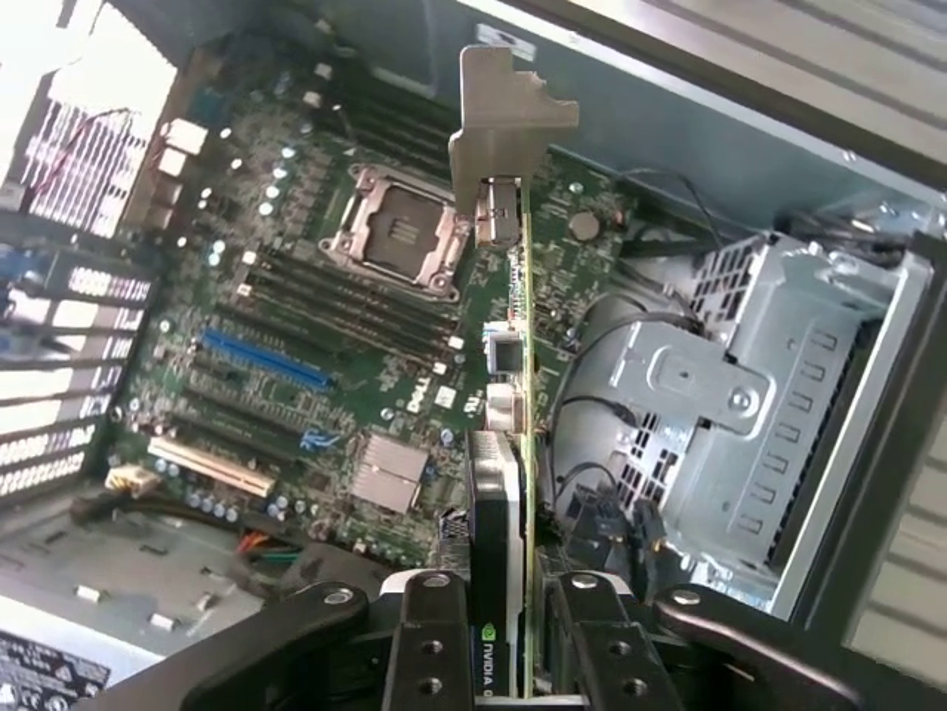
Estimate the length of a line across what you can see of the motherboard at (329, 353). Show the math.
Actual span ~ 30.9 cm
Endpoints: (258, 513), (440, 105)
Apparent span = sqrt((440 - 258)**2 + (513 - 105)**2) = 447 px
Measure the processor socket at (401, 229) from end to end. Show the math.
Actual span ~ 8.4 cm
Endpoints: (346, 211), (463, 251)
Apparent span = sqrt((463 - 346)**2 + (251 - 211)**2) = 124 px
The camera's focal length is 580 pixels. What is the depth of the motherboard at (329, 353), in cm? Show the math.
Depth = focal length * actual span / apparent span = 580 * 30.9 / 447 = 40.1 cm
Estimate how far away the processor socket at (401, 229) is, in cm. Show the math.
Depth = focal length * actual span / apparent span = 580 * 8.4 / 124 = 39.3 cm
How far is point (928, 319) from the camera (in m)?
0.263
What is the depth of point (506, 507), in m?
0.125
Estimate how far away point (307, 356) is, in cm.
40.2
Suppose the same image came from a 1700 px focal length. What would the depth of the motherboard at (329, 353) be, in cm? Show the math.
Depth = focal length * actual span / apparent span = 1700 * 30.9 / 447 = 117.5 cm
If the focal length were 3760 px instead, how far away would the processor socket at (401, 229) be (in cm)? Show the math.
Depth = focal length * actual span / apparent span = 3760 * 8.4 / 124 = 254.7 cm
